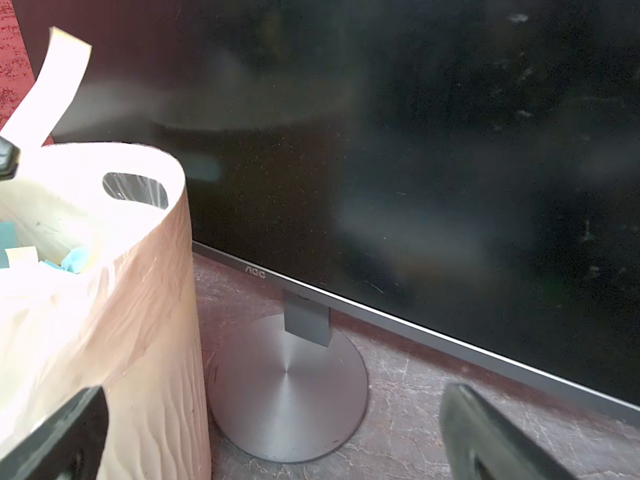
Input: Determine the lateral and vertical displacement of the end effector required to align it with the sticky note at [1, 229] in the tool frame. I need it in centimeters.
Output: 26.0 to the left, then 8.5 down
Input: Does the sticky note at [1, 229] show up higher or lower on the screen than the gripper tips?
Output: higher
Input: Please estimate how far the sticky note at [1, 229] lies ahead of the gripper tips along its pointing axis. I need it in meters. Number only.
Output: 0.232
